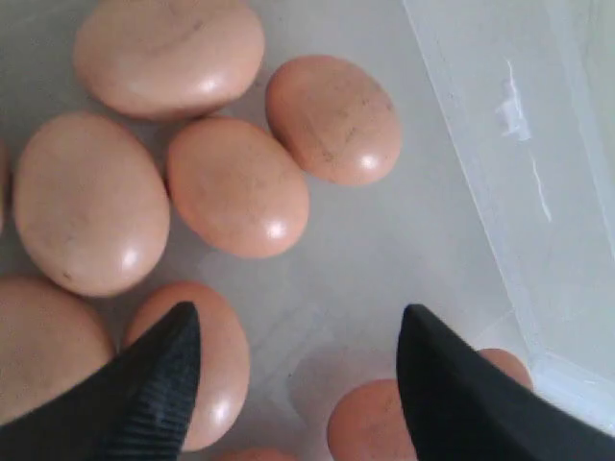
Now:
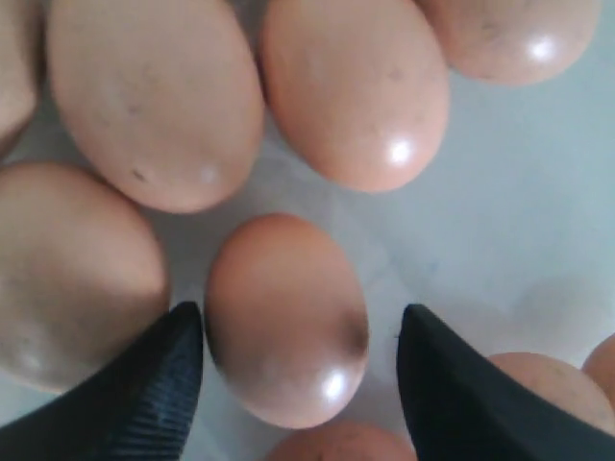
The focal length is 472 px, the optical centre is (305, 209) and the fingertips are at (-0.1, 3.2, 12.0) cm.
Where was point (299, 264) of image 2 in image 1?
[205, 317]
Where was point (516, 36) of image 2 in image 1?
[346, 158]
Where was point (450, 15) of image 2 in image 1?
[300, 147]
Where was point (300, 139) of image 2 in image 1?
[201, 231]
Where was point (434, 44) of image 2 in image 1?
[293, 162]
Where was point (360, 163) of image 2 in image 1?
[250, 239]
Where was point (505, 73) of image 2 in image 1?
[344, 179]
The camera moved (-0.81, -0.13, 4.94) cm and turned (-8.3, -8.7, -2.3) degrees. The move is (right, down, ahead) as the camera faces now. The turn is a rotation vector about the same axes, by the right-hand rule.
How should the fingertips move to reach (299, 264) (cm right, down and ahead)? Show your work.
In image 1: (205, 317)
Lens distortion: small
With the camera's turn undone = (205, 317) rotated by (8.3, 8.7, 2.3) degrees = (277, 243)
Shift in x = 277 − 299 = -22 px
Pixels from centre = 277 − 305 = -28 px
Depth = (focal length × move right − pixels from centre × move ahead) ÷ shift = (472 × (-0.81) − (-28) × 4.94) ÷ (-22) = (-382.32 − (-138.32)) ÷ (-22) = -244 ÷ (-22) = 11.1 cm
Right of the camera = (x − centre x) × depth ÷ focal length = (299 − 305) × 11.1 ÷ 472 = -0.1 cm
Down from the camera = (y − centre y) × depth ÷ focal length = (264 − 209) × 11.1 ÷ 472 = 1.3 cm
From the fingertips = (right, down, depth) − fingertips = (-0.1, 1.3, 11.1) − (-0.1, 3.2, 12.0) = (0.0, -1.9, -0.9) cm
Would the fingertips close on that exact spot? no
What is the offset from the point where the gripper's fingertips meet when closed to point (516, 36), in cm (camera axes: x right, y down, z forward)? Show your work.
In image 1: (346, 158)
Lens distortion: small
With the camera's turn undone = (346, 158) rotated by (8.3, 8.7, 2.3) degrees = (426, 88)
Shift in x = 426 − 516 = -90 px
Pixels from centre = 426 − 305 = 121 px
Depth = (focal length × move right − pixels from centre × move ahead) ÷ shift = (472 × (-0.81) − 121 × 4.94) ÷ (-90) = (-382.32 − 597.74) ÷ (-90) = -980.06 ÷ (-90) = 10.9 cm
Right of the camera = (x − centre x) × depth ÷ focal length = (516 − 305) × 10.9 ÷ 472 = 4.9 cm
Down from the camera = (y − centre y) × depth ÷ focal length = (36 − 209) × 10.9 ÷ 472 = -4.0 cm
From the fingertips = (right, down, depth) − fingertips = (4.9, -4.0, 10.9) − (-0.1, 3.2, 12.0) = (5.0, -7.2, -1.1) cm
Would the fingertips close on that exact spot? no
